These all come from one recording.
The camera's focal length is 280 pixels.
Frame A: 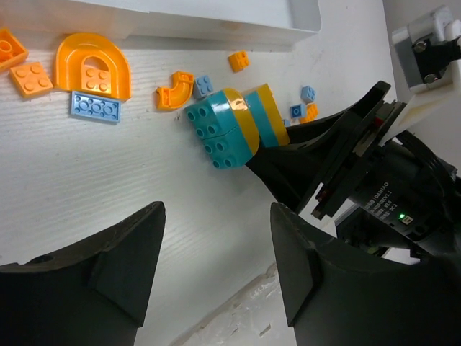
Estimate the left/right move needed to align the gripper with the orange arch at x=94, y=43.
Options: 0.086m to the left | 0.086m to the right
0.086m to the left
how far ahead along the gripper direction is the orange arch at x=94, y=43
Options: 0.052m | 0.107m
0.107m
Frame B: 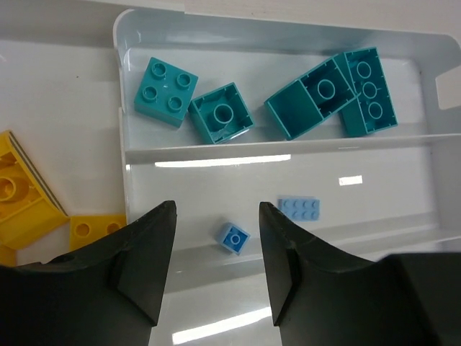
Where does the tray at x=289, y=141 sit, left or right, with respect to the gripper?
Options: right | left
right
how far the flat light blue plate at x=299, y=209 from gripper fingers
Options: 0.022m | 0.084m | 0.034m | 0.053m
0.084m
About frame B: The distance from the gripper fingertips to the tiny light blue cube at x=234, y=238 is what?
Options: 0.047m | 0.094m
0.047m
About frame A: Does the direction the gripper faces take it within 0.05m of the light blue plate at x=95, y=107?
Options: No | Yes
No
